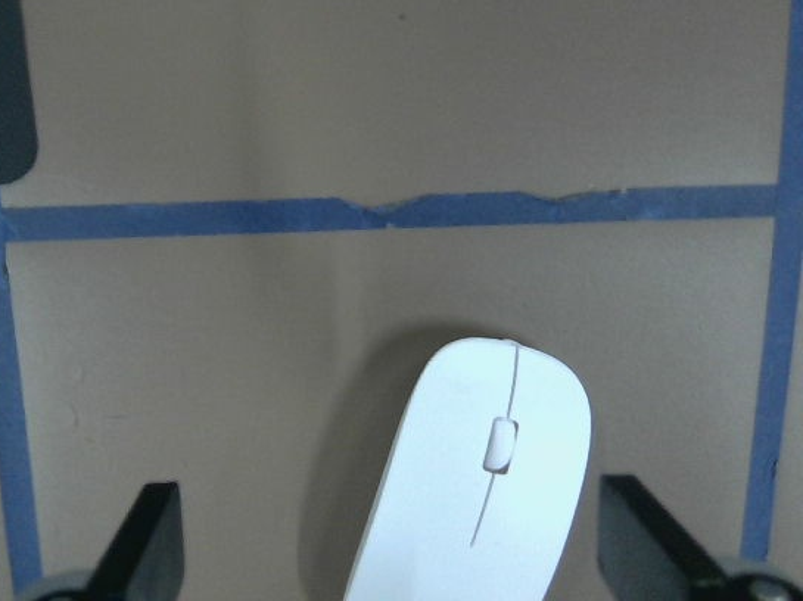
Input: How much does the wrist need to advance for the fingertips to be even with the mouse at (470, 519) (m)? Reply in plain English.
Output: 0.033 meters from the fingertips.
Input: Do I correct left or right to get aligned with the mouse at (470, 519)? Reply in plain English.
Output: For the mouse at (470, 519), it's right.
Input: Which direction along the image's vertical axis must the gripper shift to point at the mouse at (470, 519)? Reply in plain English.
Output: Head down to aim at the mouse at (470, 519).
